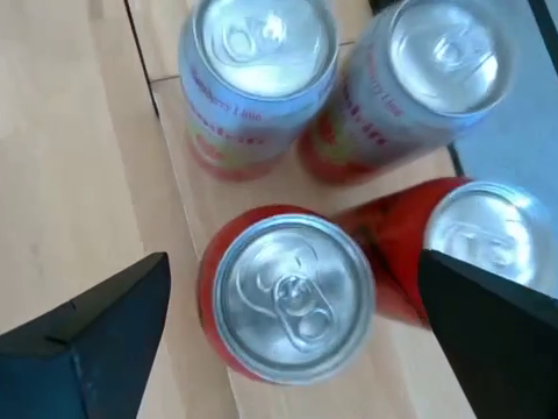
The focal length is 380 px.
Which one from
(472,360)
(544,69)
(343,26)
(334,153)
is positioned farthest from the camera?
(544,69)

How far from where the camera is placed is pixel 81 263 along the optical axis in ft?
0.863

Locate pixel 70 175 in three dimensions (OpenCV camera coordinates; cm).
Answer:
(-15.4, -2.5, 27.0)

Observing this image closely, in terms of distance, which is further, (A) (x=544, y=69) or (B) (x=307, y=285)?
(A) (x=544, y=69)

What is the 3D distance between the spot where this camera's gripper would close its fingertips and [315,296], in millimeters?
20

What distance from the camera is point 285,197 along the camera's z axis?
0.254 metres

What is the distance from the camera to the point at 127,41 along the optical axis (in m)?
0.292

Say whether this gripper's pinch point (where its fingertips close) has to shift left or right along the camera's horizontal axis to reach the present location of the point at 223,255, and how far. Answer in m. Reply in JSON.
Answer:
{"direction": "left", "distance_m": 0.021}

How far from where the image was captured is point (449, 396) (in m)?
0.261

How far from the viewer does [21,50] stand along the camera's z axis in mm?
274

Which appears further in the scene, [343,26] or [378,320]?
[343,26]

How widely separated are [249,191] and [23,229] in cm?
16.5

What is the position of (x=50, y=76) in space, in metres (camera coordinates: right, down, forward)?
(-0.174, -0.101, 0.276)

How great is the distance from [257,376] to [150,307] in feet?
0.165

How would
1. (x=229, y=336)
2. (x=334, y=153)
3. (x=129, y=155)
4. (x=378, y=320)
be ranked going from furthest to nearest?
(x=129, y=155) > (x=378, y=320) > (x=334, y=153) > (x=229, y=336)

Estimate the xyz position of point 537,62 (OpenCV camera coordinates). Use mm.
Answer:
(956, -546, 1462)

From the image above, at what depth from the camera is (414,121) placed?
15.5 cm

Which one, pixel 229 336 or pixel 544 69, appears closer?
pixel 229 336

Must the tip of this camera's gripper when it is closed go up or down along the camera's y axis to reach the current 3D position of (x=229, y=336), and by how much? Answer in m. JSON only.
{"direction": "down", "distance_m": 0.022}

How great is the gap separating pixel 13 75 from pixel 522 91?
5.306 feet

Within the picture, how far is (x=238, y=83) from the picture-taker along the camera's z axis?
13.4cm

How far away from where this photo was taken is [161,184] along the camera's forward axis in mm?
282

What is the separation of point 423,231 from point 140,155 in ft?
0.714

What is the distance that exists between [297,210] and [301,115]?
41 millimetres

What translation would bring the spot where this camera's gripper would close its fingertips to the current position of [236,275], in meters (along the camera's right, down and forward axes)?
(-0.017, 0.002, 0.012)

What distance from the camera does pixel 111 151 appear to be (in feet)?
0.911

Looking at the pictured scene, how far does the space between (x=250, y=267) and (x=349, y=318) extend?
37 mm
